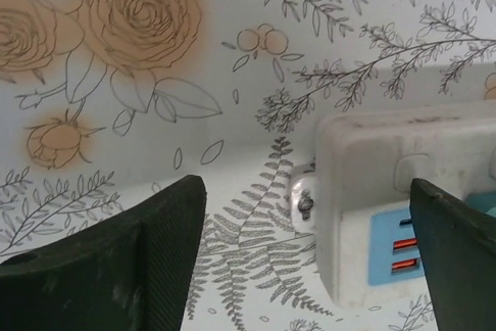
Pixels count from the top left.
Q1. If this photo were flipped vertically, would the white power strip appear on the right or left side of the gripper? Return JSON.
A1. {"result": "right"}

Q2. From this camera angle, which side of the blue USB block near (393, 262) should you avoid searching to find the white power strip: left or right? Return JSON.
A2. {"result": "left"}

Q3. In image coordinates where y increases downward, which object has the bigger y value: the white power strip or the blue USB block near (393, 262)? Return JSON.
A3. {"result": "the blue USB block"}

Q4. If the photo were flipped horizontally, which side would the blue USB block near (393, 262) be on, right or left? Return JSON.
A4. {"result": "left"}

